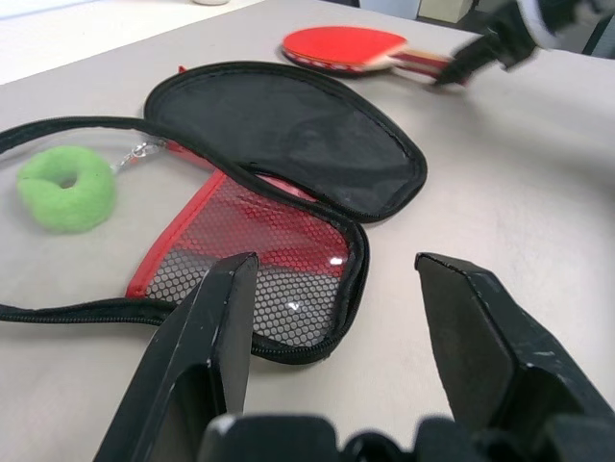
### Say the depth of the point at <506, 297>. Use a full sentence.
The distance between the lens and the point at <506, 297> is 0.07 m.

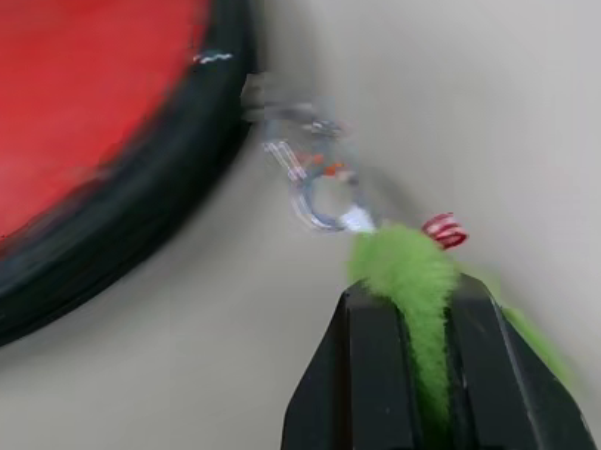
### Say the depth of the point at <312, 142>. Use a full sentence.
The distance between the lens and the point at <312, 142> is 0.15 m.

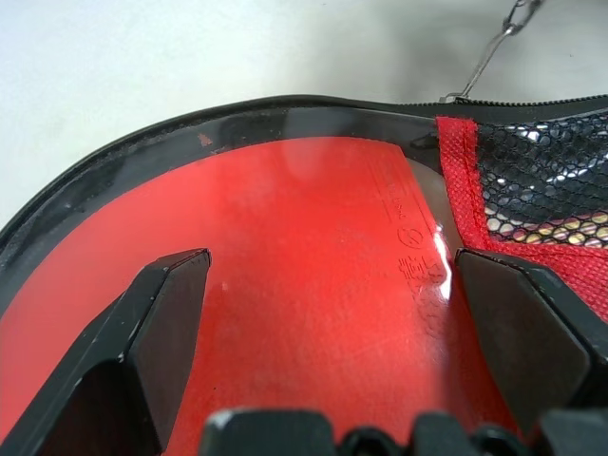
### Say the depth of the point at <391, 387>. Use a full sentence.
The distance between the lens and the point at <391, 387> is 0.09 m.

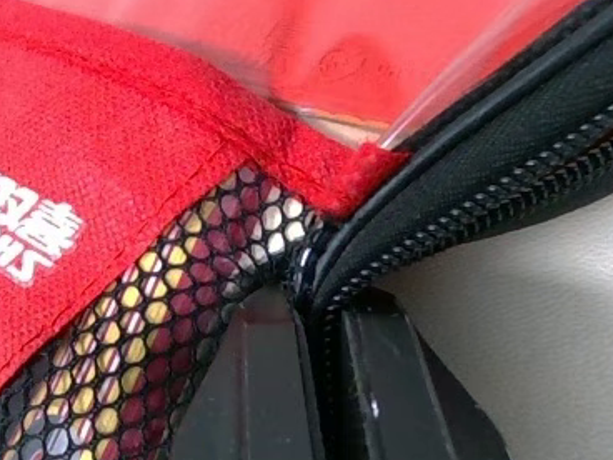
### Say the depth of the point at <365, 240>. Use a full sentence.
The distance between the lens and the point at <365, 240> is 0.08 m.

